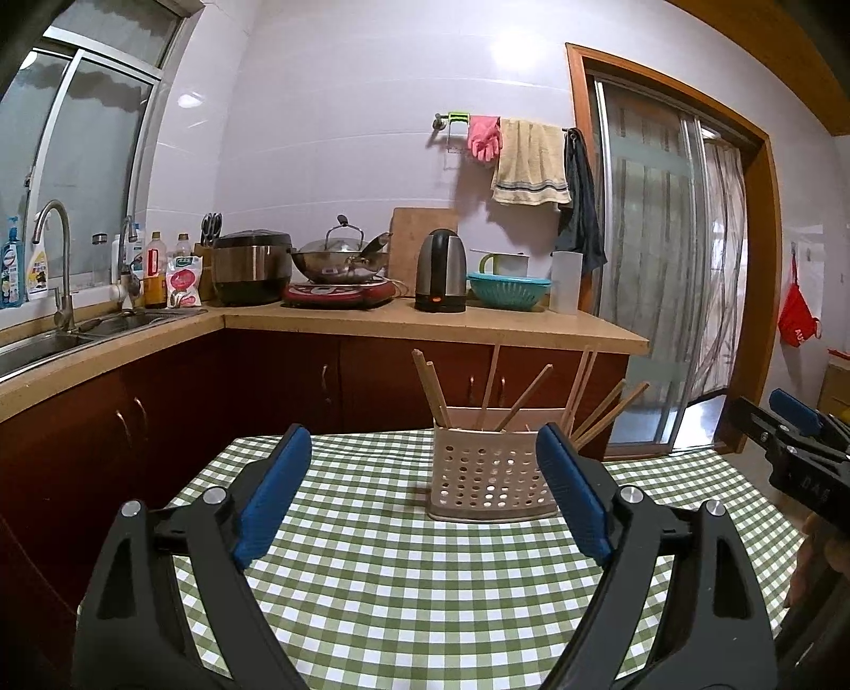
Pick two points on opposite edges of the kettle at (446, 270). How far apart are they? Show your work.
Real size ≈ 13.8 cm
Edges: (417, 269), (465, 271)
Size in pixels = √((465 − 417)² + (271 − 269)²) = 48 px
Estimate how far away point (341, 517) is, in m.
0.384
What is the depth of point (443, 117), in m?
1.069
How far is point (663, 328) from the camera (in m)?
1.461
